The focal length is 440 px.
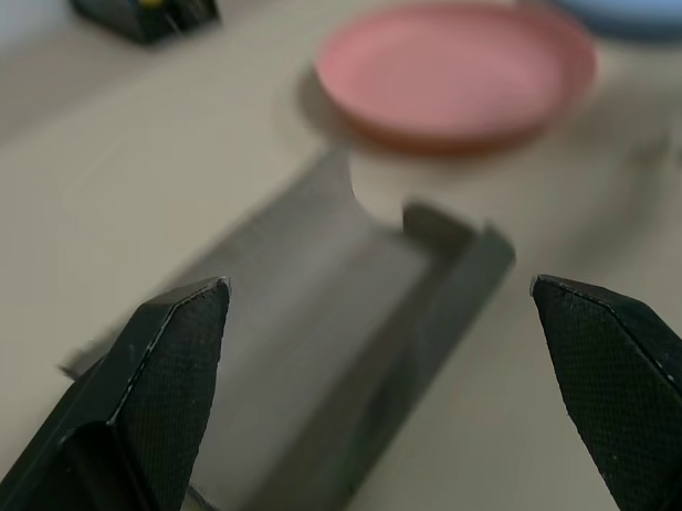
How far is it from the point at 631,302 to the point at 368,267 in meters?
0.16

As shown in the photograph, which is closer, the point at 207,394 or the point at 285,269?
the point at 207,394

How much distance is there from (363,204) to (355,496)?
15.5 cm

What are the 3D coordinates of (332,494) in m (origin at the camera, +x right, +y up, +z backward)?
(-0.003, -0.080, -0.144)

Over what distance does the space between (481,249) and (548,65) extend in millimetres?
227

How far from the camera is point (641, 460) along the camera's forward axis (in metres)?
0.07

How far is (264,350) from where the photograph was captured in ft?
0.66

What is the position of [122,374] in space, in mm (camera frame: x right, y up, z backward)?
(-31, -17, -61)

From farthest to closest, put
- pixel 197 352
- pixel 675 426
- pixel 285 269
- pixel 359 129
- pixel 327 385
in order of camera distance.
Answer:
pixel 359 129 → pixel 285 269 → pixel 327 385 → pixel 197 352 → pixel 675 426

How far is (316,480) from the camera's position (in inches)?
5.47

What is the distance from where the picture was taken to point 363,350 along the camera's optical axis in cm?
19.7

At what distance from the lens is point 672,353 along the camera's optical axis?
64 mm

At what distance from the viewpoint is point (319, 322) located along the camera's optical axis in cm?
20.9

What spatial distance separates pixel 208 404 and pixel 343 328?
0.12 meters

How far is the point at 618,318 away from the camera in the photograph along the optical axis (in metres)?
0.07

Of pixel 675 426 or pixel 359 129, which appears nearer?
pixel 675 426

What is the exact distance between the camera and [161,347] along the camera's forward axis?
0.220 feet

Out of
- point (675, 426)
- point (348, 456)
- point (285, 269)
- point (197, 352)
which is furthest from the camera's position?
point (285, 269)

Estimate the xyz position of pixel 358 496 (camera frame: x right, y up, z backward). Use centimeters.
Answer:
(0.6, -8.5, -15.2)

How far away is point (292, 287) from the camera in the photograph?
22.4 centimetres

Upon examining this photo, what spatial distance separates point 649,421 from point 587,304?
0.02 m

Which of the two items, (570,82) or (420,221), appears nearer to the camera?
(420,221)

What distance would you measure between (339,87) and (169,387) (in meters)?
0.32
